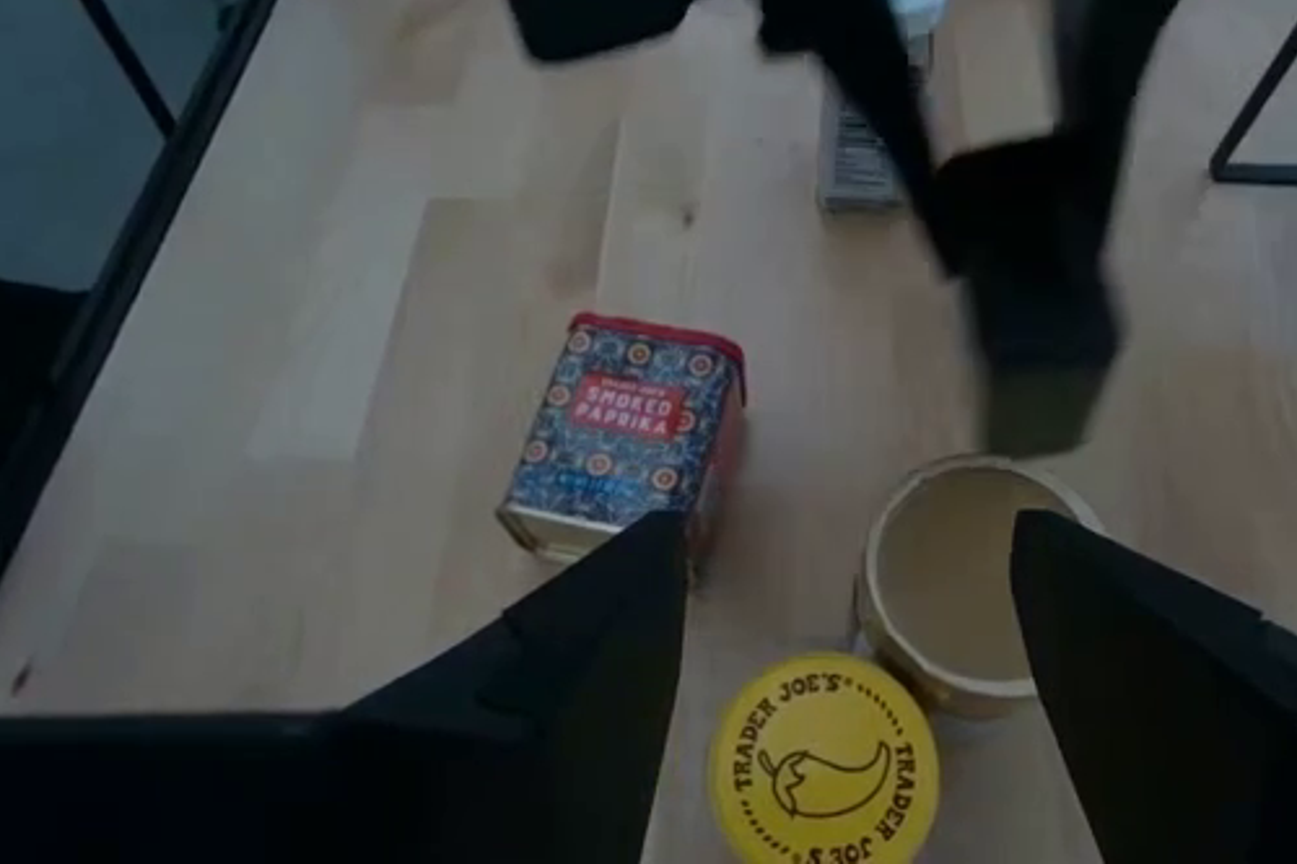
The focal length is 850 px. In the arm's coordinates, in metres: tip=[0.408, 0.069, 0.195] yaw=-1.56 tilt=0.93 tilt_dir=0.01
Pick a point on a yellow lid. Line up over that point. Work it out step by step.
Yellow lid: pixel (823, 761)
Spot straight below the gripper: (819, 700)
Offset right in the picture ≈ 0.001 m
Offset up in the picture ≈ -0.013 m
Picture right, in the arm's axes = (cos(yaw), sin(yaw)) = (cos(-1.56), sin(-1.56)) = (0.011, -1.000)
Picture up, in the arm's axes = (-sin(yaw), cos(yaw)) = (1.000, 0.011)
Move = offset right · picture right + offset up · picture up = 0.001 · (0.011, -1.000) + (-0.013) · (1.000, 0.011) = (-0.013, -0.001) m
Goal = tip + move = (0.408, 0.069) + (-0.013, -0.001) = (0.395, 0.068) m
Length of the move = √((-0.013)² + (-0.001)²) = 0.013 m
Already lined up (within 0.02 m)? 0.013 < 0.02, so yes
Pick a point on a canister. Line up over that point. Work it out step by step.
Canister: pixel (974, 577)
Spot straight below the gripper: (819, 700)
Offset right in the picture ≈ 0.036 m
Offset up in the picture ≈ 0.027 m
Picture right, in the arm's axes = (cos(yaw), sin(yaw)) = (cos(-1.56), sin(-1.56)) = (0.011, -1.000)
Picture up, in the arm's axes = (-sin(yaw), cos(yaw)) = (1.000, 0.011)
Move = offset right · picture right + offset up · picture up = 0.036 · (0.011, -1.000) + 0.027 · (1.000, 0.011) = (0.027, -0.036) m
Goal = tip + move = (0.408, 0.069) + (0.027, -0.036) = (0.435, 0.033) m
Length of the move = √(0.027² + (-0.036)²) = 0.045 m
Already lined up (within 0.02 m)? 0.045 ≥ 0.02, so no
